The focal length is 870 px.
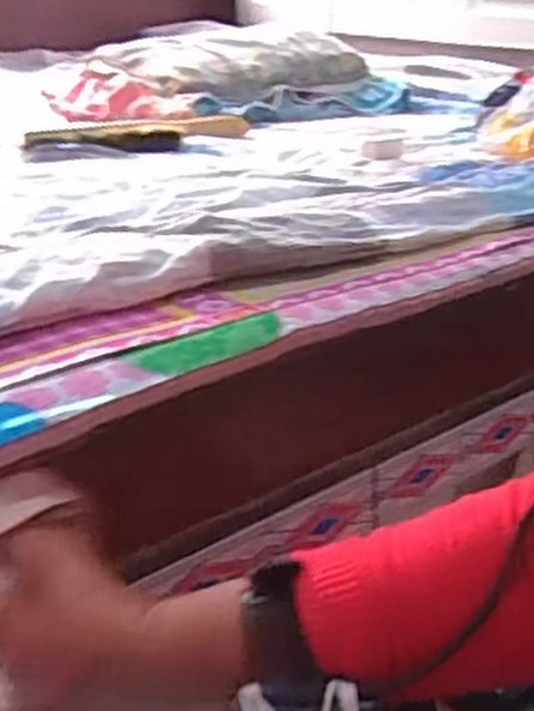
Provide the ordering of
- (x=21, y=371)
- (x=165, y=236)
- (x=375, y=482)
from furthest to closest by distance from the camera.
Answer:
(x=375, y=482) → (x=165, y=236) → (x=21, y=371)

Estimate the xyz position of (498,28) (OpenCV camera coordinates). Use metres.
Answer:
(0.535, -0.750, 2.035)

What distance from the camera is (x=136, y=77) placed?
58.65 inches

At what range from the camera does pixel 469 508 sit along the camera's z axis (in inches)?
16.81

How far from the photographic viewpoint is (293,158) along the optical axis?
1157 millimetres

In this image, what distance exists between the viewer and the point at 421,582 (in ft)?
1.35

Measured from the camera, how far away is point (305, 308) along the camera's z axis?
0.61 metres

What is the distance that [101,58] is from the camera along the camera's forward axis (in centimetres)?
156.1

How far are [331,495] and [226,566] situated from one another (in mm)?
114

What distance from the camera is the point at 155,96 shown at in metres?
1.43

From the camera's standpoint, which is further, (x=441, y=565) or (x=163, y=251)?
(x=163, y=251)

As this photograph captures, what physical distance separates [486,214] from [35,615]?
55.0 cm

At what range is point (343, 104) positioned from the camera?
1602 mm

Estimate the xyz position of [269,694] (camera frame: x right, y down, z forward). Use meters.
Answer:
(0.001, 0.160, 0.402)

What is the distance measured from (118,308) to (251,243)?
111mm

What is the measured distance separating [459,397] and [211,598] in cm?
52.5

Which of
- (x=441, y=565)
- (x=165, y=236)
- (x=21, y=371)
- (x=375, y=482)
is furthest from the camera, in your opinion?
(x=375, y=482)

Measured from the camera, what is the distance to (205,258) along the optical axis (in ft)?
2.04

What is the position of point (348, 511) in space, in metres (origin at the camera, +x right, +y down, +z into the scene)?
(0.067, 0.127, 0.700)

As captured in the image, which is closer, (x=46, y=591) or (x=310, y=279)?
(x=46, y=591)

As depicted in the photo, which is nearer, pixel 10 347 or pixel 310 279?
pixel 10 347

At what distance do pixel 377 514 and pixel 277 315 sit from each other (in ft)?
0.73

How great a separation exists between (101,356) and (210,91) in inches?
39.89
